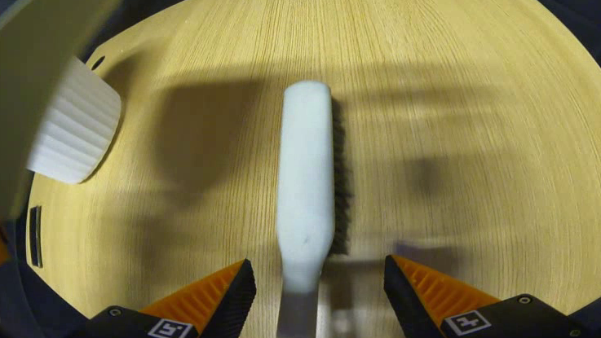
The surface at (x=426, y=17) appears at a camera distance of 23.9 centimetres.
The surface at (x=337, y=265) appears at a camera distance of 17.0 centimetres.
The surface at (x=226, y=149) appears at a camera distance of 23.6 centimetres.
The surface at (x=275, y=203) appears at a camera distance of 20.2 centimetres.
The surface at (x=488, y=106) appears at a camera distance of 17.9 centimetres.
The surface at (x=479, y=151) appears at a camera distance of 17.0 centimetres.
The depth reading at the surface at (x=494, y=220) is 14.7 centimetres.
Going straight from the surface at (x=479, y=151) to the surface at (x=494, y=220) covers 6.2 centimetres.
